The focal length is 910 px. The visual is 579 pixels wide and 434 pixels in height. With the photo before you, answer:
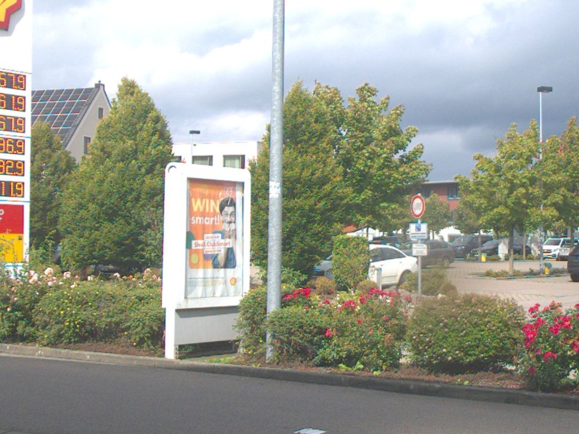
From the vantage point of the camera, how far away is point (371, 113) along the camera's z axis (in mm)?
33285

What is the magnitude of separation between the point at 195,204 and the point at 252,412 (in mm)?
5098

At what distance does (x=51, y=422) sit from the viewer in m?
8.29

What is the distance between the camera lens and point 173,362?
11807 millimetres

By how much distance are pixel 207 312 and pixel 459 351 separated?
454 cm

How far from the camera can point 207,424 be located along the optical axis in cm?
805

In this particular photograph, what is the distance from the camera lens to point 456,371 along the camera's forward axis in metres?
10.4

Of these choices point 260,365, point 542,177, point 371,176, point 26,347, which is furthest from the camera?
point 542,177

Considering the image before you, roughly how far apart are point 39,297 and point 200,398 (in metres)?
5.93

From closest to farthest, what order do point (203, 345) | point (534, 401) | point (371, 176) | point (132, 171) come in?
1. point (534, 401)
2. point (203, 345)
3. point (371, 176)
4. point (132, 171)

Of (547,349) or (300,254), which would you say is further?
(300,254)

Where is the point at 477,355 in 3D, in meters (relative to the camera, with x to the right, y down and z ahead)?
(2.10, 1.48, 10.08)

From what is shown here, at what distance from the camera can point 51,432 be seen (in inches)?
312

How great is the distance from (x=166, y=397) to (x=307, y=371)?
77.2 inches

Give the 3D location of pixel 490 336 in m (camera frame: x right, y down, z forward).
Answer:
(2.24, 1.27, 10.05)

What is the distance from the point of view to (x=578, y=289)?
30169 mm

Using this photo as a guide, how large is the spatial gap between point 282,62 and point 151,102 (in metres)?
22.7

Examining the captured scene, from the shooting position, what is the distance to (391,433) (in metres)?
7.70

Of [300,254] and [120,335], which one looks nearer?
[120,335]

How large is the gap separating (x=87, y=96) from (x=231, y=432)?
76.4 metres

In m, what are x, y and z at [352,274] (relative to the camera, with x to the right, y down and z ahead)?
(1.72, 1.49, 24.91)

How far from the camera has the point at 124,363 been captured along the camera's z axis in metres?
12.3
